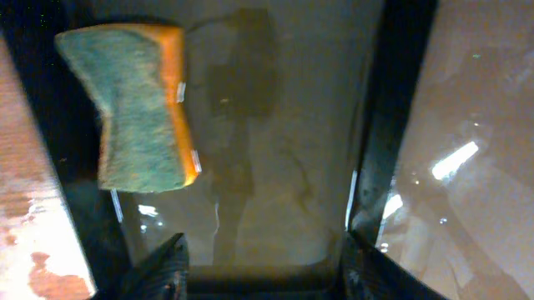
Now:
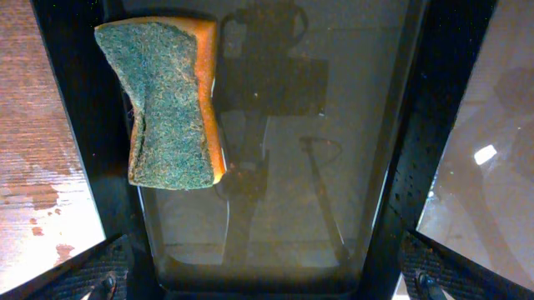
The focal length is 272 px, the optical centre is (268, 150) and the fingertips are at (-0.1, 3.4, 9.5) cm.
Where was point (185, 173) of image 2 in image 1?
[157, 176]
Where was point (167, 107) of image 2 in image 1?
[135, 111]
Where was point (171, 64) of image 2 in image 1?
[137, 70]
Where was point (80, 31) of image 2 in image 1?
[42, 38]
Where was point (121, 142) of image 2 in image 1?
[93, 148]
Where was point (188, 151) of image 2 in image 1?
[158, 153]
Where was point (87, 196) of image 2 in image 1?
[60, 201]
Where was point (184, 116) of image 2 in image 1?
[153, 119]
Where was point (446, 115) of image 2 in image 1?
[401, 113]
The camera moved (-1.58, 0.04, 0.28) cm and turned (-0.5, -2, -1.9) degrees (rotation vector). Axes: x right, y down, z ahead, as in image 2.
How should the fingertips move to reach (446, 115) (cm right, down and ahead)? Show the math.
In image 1: (401, 113)
Lens distortion: small
Corrected for the turn = (401, 113) rotated by (0.5, 2, 1.9) degrees = (414, 115)
Shift in x = 414 - 446 = -32 px
Pixels from centre = 414 - 268 = 146 px
Depth = (focal length * move right - pixels from centre * move ahead) / shift = (272 * (-1.58) - 146 * 0.28) / (-32) = (-429.76 - 40.88) / (-32) = -470.64 / (-32) = 14.7 cm
Right of the camera = (x - centre x) * depth / focal length = (446 - 268) * 14.7 / 272 = 9.6 cm
Down from the camera = (y - centre y) * depth / focal length = (115 - 150) * 14.7 / 272 = -1.9 cm
Offset = (right, down, depth) - fingertips = (9.6, -1.9, 14.7) - (-0.1, 3.4, 9.5) = (9.7, -5.3, 5.2) cm
If I closed now, would that point be between the fingertips? no
